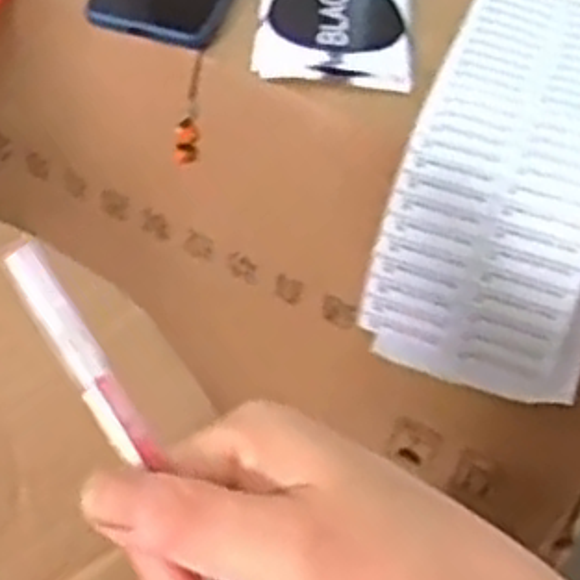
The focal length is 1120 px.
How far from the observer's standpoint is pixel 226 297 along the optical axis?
751 mm

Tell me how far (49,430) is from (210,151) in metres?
0.347

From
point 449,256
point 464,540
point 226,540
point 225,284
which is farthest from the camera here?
point 225,284

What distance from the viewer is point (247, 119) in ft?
2.124

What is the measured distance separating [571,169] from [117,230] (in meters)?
0.314

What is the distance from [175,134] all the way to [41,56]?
10.8 centimetres

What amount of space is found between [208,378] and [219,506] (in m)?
0.527

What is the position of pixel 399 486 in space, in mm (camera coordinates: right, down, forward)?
(29, 54, 319)

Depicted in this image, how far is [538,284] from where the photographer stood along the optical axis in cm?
59.2

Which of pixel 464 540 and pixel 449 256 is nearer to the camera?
pixel 464 540

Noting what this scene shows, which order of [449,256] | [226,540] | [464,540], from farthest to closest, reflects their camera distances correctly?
[449,256]
[464,540]
[226,540]

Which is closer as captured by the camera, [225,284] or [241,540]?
[241,540]

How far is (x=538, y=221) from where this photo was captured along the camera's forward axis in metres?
0.589

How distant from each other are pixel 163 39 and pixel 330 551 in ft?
1.356

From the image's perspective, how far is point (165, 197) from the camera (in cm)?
72.4

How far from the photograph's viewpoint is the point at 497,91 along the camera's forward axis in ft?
2.077

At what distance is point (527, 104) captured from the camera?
62.7 centimetres

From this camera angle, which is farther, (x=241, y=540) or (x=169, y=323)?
(x=169, y=323)

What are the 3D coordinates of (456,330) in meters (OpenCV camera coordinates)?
(0.087, 0.021, 0.612)

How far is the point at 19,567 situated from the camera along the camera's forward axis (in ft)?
1.127

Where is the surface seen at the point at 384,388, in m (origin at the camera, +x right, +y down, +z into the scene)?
(0.060, 0.062, 0.741)

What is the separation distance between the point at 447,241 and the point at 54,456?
0.991 feet

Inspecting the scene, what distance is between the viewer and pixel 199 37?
2.088ft
